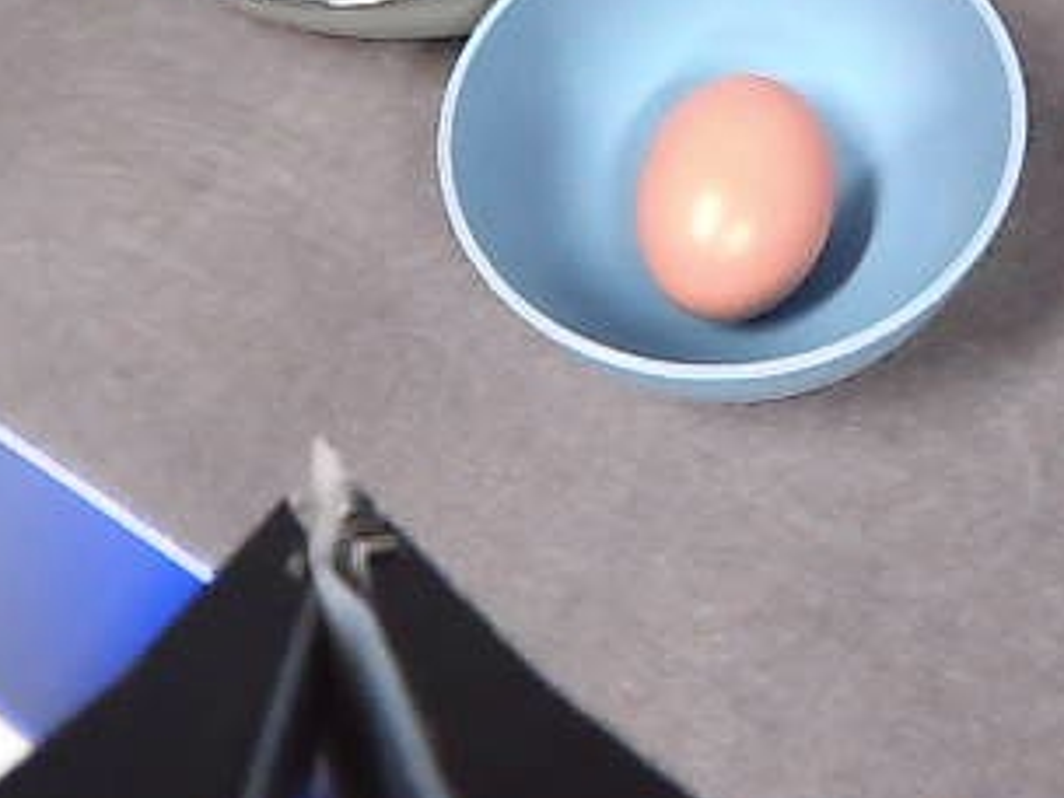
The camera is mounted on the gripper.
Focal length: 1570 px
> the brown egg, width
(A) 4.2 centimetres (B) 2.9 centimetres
(A) 4.2 centimetres
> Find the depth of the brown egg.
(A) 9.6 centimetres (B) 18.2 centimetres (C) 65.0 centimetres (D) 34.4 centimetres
(D) 34.4 centimetres
